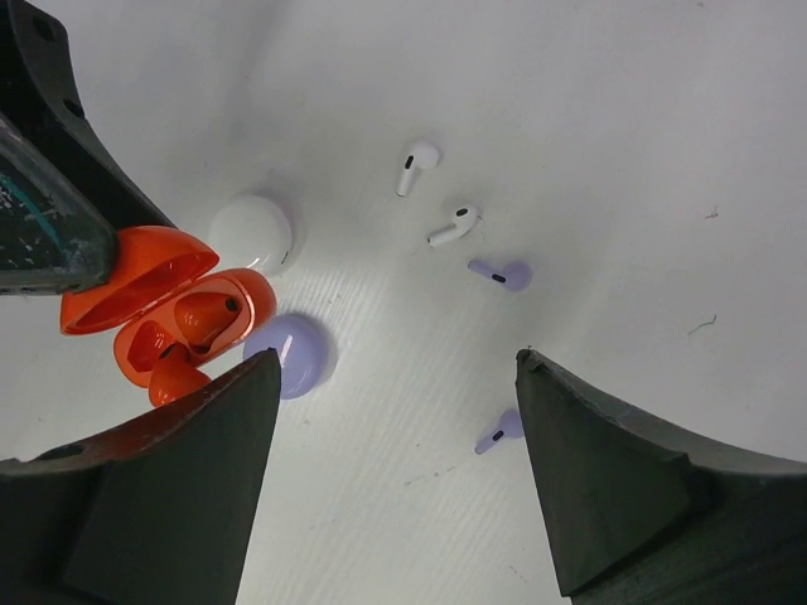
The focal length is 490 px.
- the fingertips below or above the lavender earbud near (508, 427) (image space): Above.
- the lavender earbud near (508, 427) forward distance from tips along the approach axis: 39 millimeters.
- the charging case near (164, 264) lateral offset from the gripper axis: Left: 55 millimeters.
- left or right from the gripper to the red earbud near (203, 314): Left.
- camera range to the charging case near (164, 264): 117 millimeters.
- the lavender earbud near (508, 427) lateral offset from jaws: Right: 62 millimeters.
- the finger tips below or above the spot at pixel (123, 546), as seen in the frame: Above.
